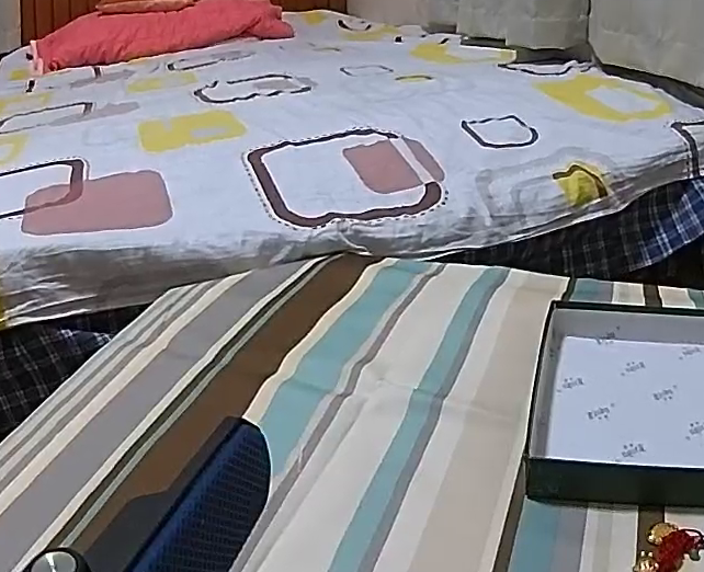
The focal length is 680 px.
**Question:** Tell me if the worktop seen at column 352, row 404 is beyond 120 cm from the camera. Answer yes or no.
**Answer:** No.

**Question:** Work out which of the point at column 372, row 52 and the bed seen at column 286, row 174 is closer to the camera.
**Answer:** The bed seen at column 286, row 174.

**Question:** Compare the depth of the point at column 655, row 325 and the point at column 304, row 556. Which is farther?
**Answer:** The point at column 655, row 325.

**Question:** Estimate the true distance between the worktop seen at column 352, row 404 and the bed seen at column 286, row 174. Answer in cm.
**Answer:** About 46.6 cm.

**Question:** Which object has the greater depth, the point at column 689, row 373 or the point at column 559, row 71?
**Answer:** The point at column 559, row 71.

